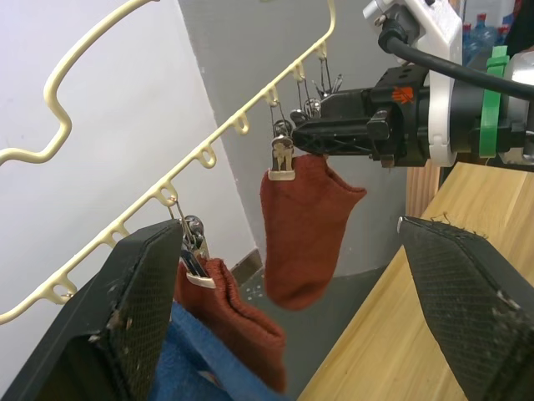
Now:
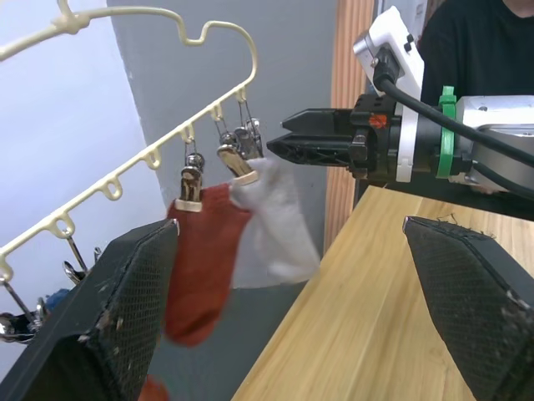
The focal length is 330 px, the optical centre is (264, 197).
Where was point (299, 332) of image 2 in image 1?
[381, 317]
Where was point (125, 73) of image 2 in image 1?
[199, 68]
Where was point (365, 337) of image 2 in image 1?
hidden
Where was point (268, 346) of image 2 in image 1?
[347, 330]
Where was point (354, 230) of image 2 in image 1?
[441, 210]
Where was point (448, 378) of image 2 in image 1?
out of view
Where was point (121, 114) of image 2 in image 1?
[196, 107]
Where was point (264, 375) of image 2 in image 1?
[343, 359]
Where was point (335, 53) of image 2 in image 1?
hidden
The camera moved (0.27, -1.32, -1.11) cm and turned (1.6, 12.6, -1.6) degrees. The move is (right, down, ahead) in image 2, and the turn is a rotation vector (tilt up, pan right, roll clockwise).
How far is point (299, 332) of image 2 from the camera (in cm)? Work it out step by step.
Same point in image 1: (381, 317)
Lens distortion: small
With the camera's turn undone = (381, 317) rotated by (-1.6, -12.6, 1.6) degrees = (302, 323)
Shift in y = 323 - 332 = -9 px, too small to triangulate
Depth by eye ≈ 36.5 cm
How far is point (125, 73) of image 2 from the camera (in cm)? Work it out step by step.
Same point in image 1: (199, 68)
Lens distortion: small
With the camera's turn undone = (199, 68) rotated by (-1.6, -12.6, 1.6) degrees = (124, 67)
Shift in y = 67 - 73 = -6 px, too small to triangulate
Depth by eye ≈ 91.8 cm
